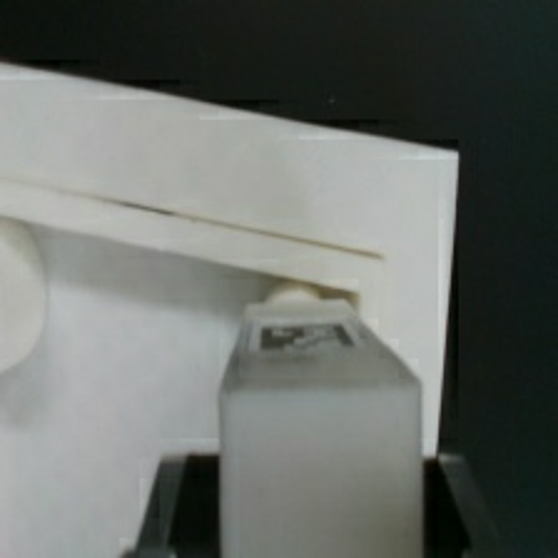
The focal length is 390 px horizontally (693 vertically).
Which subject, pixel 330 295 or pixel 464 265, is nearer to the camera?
pixel 330 295

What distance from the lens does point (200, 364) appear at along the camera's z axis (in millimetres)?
156

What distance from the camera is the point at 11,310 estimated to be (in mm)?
144

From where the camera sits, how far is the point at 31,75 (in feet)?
0.42

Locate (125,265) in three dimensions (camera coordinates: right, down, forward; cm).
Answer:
(-6.2, -0.2, 15.5)

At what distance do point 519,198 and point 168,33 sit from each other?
13.9cm

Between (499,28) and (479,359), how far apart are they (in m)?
0.07

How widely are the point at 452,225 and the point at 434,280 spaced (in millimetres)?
11

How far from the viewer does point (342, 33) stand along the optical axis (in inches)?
5.90

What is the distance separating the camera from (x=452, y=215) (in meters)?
0.12

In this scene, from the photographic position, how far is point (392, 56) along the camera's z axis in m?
0.15

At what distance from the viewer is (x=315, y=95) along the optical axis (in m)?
0.15

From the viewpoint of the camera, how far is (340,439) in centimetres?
6.3

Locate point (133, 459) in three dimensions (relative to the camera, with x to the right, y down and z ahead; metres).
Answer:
(-0.060, 0.042, 0.159)

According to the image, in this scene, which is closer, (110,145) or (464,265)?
(110,145)

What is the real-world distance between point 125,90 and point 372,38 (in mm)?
89

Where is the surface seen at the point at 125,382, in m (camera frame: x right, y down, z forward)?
(-0.063, 0.024, 0.157)

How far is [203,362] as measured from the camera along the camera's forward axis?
0.16m

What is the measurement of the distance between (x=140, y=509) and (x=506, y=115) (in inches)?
6.58

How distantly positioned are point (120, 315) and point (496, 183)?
148 millimetres

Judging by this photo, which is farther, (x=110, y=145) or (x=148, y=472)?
(x=148, y=472)
